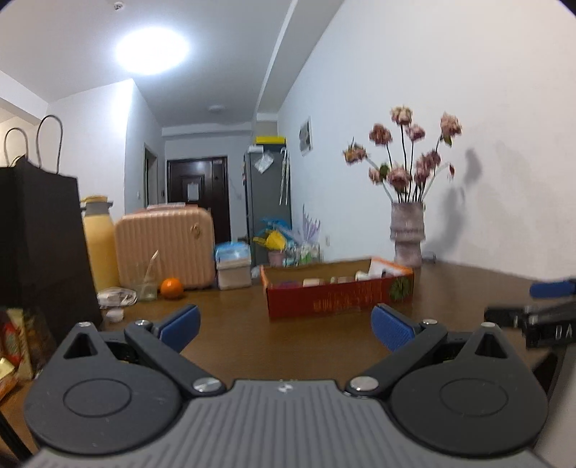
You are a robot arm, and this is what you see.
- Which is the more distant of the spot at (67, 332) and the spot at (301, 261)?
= spot at (301, 261)
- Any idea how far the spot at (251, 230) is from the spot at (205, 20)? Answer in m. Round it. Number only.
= 2.5
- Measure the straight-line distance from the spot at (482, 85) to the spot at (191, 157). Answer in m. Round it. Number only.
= 4.8
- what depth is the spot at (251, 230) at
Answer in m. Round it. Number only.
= 3.3
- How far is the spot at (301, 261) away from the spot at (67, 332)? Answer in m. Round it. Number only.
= 2.1
